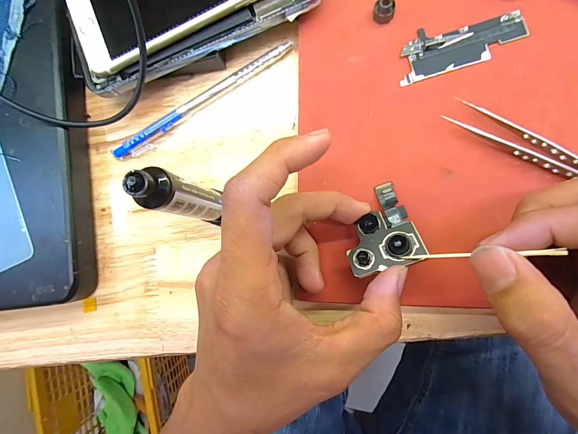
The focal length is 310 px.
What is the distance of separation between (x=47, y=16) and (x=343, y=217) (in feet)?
0.770

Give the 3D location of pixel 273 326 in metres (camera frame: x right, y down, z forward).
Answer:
(-0.006, 0.043, 0.119)

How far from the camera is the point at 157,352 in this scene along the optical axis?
20.4 cm

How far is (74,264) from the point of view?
195 mm

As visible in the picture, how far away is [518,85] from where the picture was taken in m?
0.178

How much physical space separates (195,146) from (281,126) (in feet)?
0.200

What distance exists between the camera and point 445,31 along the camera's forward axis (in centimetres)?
18.4

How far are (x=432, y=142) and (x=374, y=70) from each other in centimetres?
5.7

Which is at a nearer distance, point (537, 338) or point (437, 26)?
point (537, 338)

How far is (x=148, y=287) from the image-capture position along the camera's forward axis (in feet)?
0.682

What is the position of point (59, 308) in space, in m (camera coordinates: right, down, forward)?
(-0.161, 0.064, 0.215)

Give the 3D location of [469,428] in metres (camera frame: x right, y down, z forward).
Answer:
(0.191, 0.224, 0.326)

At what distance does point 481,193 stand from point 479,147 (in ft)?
0.087

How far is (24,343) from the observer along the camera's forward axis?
0.217m

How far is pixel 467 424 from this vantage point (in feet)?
1.076

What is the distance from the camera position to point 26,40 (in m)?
0.204

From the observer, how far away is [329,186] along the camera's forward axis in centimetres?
18.8

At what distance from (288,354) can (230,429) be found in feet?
0.170

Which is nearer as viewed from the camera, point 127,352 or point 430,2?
point 430,2

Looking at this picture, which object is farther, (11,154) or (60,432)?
(60,432)

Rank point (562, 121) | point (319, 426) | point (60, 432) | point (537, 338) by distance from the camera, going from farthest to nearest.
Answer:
point (60, 432)
point (319, 426)
point (562, 121)
point (537, 338)

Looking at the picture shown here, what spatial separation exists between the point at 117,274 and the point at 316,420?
0.832 ft

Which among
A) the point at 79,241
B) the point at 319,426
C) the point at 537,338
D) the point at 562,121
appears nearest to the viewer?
the point at 537,338
